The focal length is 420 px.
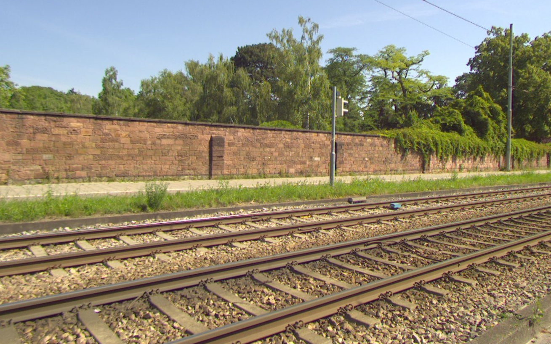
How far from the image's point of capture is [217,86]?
48768 millimetres

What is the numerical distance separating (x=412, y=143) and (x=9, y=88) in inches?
2504

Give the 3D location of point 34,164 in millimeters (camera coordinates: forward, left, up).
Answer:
(12279, 6999, 205)

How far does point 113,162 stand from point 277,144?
691 centimetres

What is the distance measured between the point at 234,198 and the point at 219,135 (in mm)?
6524

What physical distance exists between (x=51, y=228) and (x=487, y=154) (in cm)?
3122

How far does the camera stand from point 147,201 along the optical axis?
8756 mm

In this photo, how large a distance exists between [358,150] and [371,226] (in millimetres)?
13248

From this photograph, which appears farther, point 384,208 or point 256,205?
point 384,208

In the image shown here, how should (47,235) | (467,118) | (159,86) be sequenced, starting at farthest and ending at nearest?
(159,86) → (467,118) → (47,235)

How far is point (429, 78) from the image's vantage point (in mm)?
43729

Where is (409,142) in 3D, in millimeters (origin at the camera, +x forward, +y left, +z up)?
(23724, -7668, 1637)

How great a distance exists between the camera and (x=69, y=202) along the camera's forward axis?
26.4ft

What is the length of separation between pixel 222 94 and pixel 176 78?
20.7 metres

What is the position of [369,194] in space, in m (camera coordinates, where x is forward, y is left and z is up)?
(12.69, -2.87, -0.67)

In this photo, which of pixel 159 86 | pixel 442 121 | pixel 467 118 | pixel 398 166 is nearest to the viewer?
pixel 398 166

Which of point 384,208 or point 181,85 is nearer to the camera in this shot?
point 384,208

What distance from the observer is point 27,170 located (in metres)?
12.2

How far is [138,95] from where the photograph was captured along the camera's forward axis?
68041mm

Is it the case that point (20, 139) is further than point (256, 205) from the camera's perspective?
Yes

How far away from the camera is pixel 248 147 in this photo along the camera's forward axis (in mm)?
17015

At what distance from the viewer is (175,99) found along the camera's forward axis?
232ft

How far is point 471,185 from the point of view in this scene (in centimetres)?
1686
